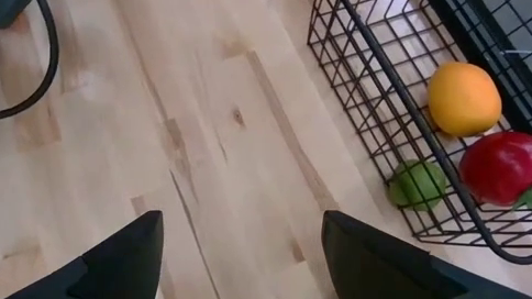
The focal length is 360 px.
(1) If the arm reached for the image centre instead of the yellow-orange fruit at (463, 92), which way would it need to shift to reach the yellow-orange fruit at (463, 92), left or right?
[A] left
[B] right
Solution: [B]
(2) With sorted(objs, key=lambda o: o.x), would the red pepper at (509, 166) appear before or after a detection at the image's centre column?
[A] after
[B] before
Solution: [A]
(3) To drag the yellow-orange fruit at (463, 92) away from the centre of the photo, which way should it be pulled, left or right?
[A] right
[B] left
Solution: [A]
